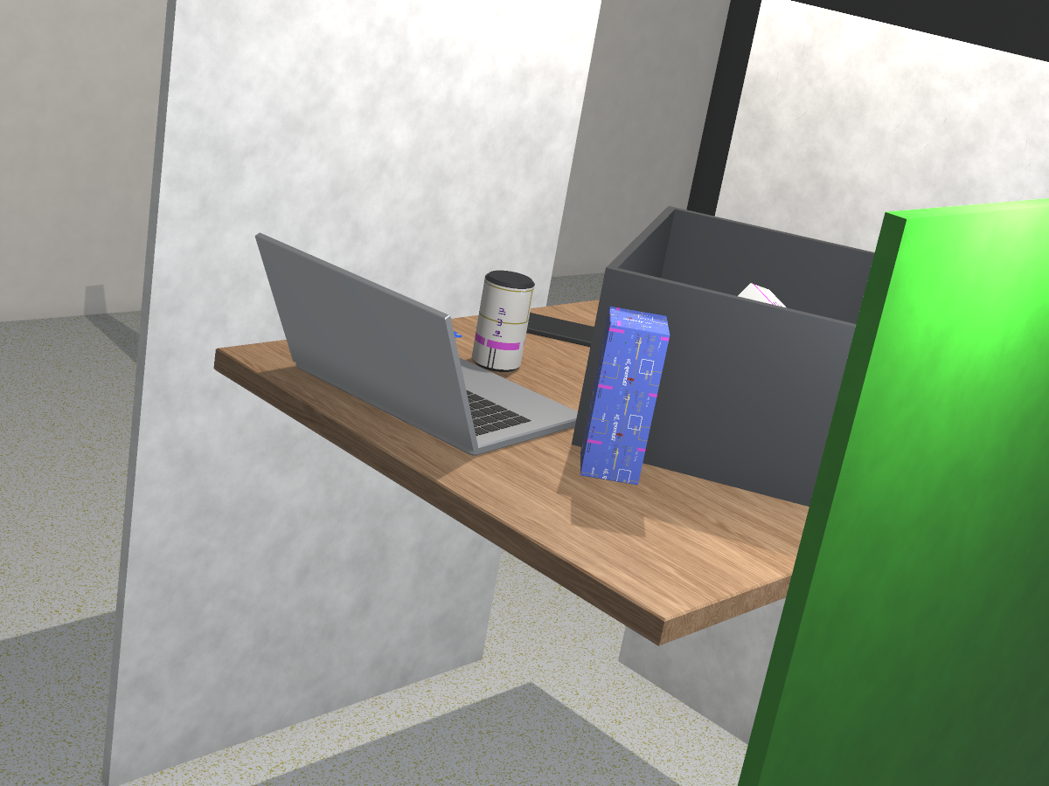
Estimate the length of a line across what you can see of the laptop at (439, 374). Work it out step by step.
Real span ≈ 37.8 cm
Opposite edges: (271, 290), (554, 432)
Span in pixels = √((554 − 271)² + (432 − 290)²) = 317 px
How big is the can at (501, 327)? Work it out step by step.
Real span ≈ 13.2 cm
Opposite edges: (494, 371), (511, 272)
Span in pixels = √((511 − 494)² + (371 − 272)²) = 100 px
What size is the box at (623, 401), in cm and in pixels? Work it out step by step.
Real span ≈ 19.3 cm
Opposite edges: (608, 479), (641, 311)
Span in pixels = √((641 − 608)² + (479 − 311)²) = 171 px
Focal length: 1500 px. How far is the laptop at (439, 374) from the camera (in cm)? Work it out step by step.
Distance from the camera = focal length × real span / span in pixels = 1500 × 37.8 / 317 = 178.9 cm
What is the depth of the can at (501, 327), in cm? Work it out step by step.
Distance from the camera = focal length × real span / span in pixels = 1500 × 13.2 / 100 = 198.0 cm
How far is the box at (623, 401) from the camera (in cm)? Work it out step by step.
Distance from the camera = focal length × real span / span in pixels = 1500 × 19.3 / 171 = 169.3 cm
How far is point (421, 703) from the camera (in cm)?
257.9
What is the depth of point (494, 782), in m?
2.40
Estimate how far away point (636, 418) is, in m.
1.67
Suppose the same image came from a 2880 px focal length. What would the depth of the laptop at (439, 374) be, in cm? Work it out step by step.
Distance from the camera = focal length × real span / span in pixels = 2880 × 37.8 / 317 = 343.4 cm
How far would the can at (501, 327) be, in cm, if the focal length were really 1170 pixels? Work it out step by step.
Distance from the camera = focal length × real span / span in pixels = 1170 × 13.2 / 100 = 154.4 cm
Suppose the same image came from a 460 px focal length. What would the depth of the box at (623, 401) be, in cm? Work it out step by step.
Distance from the camera = focal length × real span / span in pixels = 460 × 19.3 / 171 = 51.9 cm
